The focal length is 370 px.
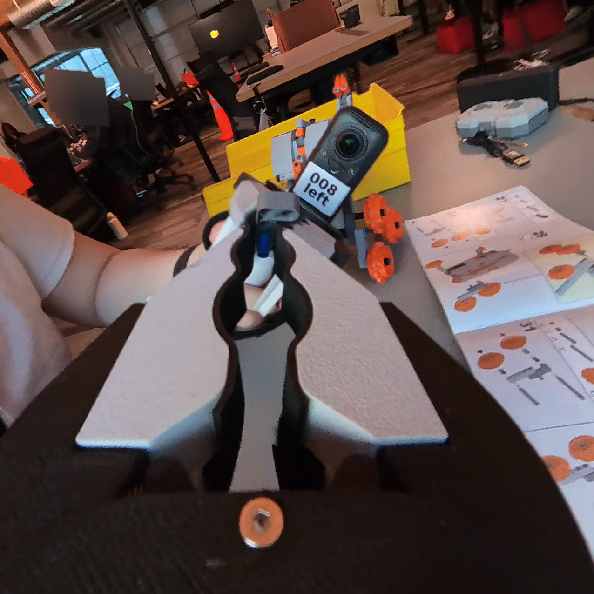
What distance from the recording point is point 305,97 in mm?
4667

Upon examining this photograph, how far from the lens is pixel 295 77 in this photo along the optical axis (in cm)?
146.5

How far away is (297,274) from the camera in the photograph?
105 millimetres

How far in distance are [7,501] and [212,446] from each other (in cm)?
3.3

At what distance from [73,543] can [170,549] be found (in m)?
0.013

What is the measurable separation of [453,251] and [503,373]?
0.476ft

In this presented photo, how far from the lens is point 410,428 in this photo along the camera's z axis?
7.0 centimetres

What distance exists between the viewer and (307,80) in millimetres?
1519

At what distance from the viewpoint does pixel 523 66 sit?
2701 millimetres

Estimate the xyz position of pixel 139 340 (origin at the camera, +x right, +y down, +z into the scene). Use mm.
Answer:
(-36, 9, 83)

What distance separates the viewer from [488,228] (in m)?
0.376

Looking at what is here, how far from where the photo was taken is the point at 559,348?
256 millimetres

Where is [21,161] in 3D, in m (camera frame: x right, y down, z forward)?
(-1.577, -0.783, 1.944)

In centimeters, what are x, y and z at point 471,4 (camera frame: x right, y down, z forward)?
(125.7, -215.5, 263.4)

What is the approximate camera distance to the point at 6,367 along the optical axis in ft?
1.067

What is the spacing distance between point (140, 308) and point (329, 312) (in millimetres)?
47

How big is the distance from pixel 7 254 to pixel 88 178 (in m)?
3.489
